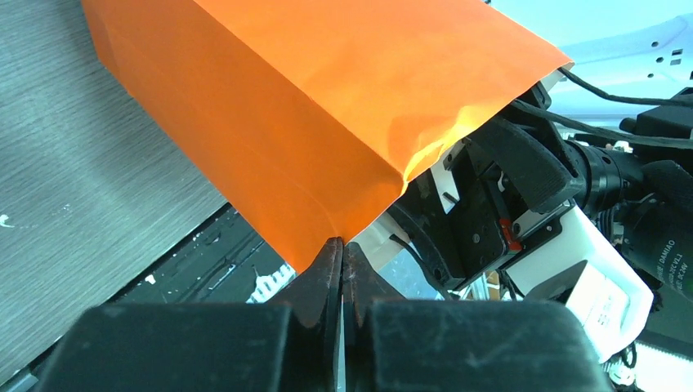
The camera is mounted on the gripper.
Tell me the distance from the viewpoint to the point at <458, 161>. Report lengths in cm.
The camera is 24.6 centimeters from the point at <458, 161>.
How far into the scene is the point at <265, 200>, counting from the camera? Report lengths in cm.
Maybe 17.6 centimeters.
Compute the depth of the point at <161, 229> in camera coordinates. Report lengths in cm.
32.8 centimeters or so.
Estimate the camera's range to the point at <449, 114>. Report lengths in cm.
It's 12.7 centimeters away.
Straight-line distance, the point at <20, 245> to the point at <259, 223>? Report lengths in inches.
8.1 inches or so.
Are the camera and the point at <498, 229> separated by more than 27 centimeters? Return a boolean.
false
